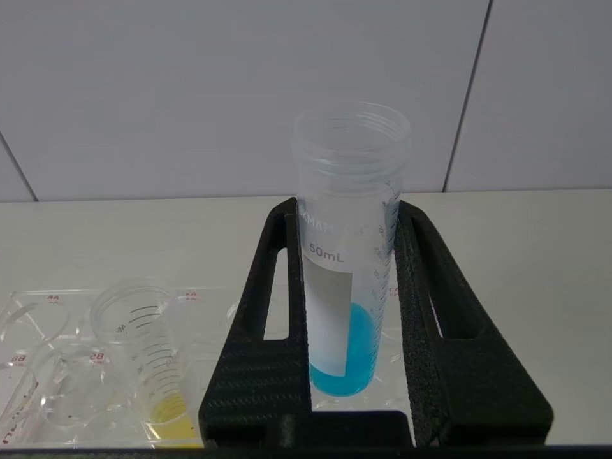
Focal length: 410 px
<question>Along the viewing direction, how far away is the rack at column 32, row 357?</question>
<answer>281 millimetres</answer>
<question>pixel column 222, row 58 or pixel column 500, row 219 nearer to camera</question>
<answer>pixel column 222, row 58</answer>
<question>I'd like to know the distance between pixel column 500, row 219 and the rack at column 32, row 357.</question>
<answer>394 millimetres</answer>
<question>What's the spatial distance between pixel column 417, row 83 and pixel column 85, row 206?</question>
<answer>331 millimetres</answer>
